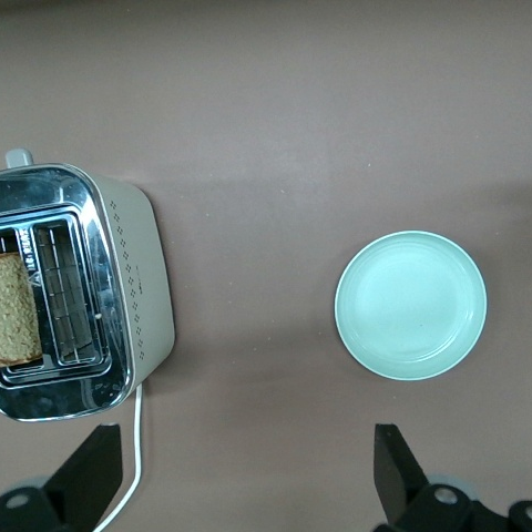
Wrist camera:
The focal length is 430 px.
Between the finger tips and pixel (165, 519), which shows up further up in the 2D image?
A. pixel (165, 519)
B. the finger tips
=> B. the finger tips
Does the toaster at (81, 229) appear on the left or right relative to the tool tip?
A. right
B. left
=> B. left
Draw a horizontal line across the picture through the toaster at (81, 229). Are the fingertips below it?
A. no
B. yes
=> B. yes
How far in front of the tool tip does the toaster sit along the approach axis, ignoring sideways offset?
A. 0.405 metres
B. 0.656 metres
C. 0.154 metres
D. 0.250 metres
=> D. 0.250 metres
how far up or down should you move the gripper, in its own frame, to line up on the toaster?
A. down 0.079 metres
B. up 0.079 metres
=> B. up 0.079 metres
